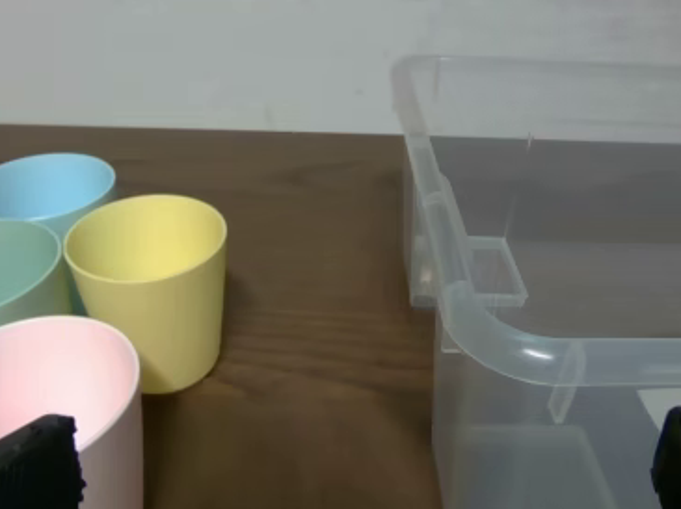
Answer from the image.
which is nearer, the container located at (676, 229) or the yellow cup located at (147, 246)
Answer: the yellow cup
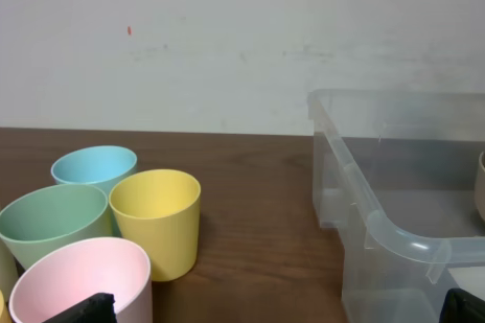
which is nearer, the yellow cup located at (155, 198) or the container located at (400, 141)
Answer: the yellow cup
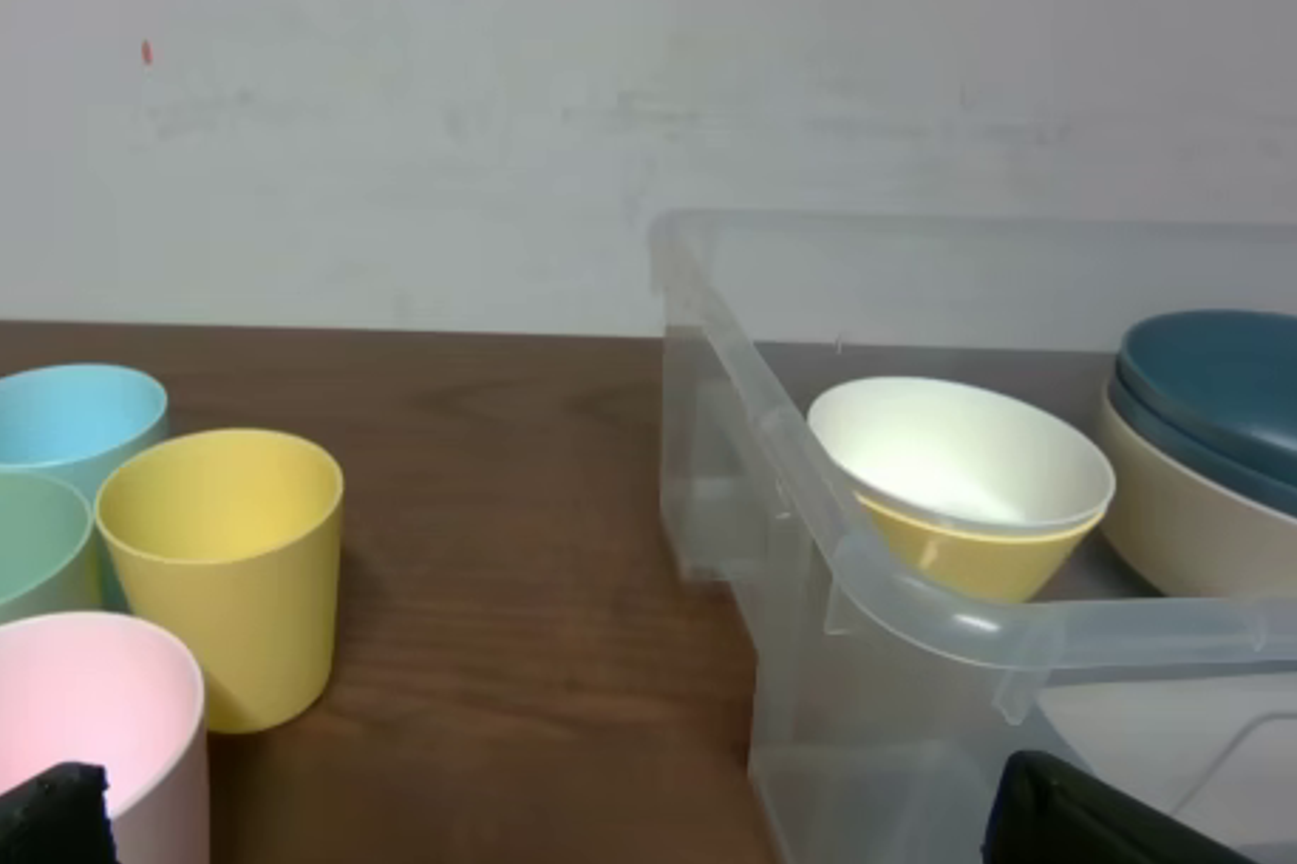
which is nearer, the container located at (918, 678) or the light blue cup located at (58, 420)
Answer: the container
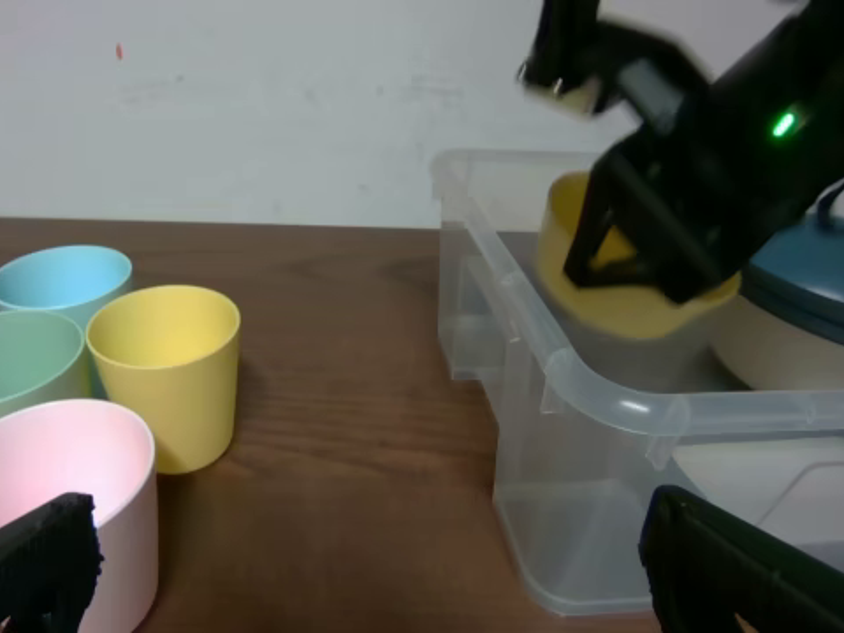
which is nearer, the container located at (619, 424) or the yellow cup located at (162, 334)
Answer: the container
